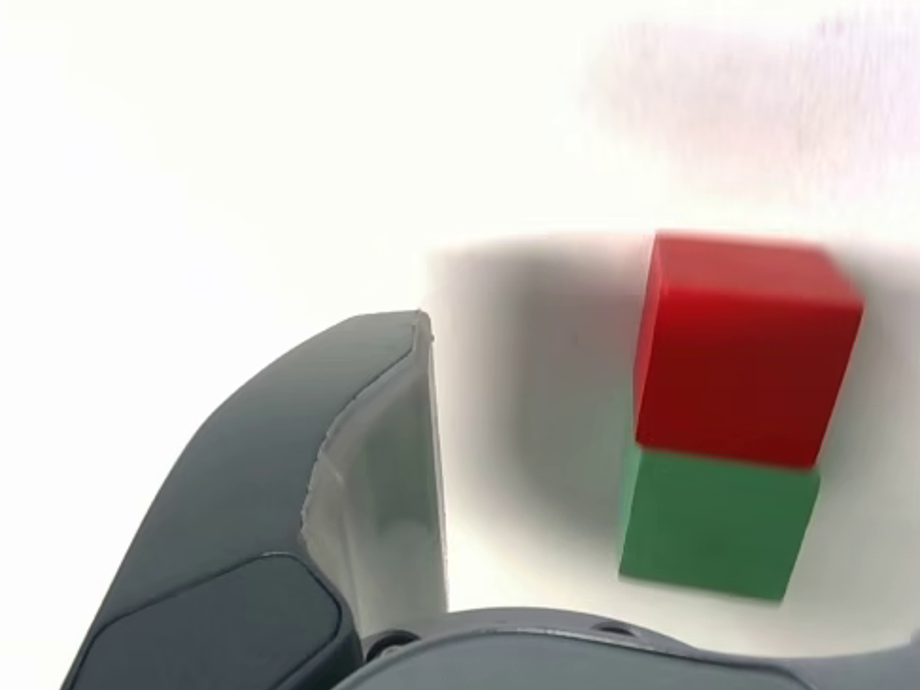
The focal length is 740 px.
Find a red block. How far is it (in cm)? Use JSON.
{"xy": [752, 320], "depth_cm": 15.5}
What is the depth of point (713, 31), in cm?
16.5
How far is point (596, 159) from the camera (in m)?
0.183
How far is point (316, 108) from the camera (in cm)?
19.3
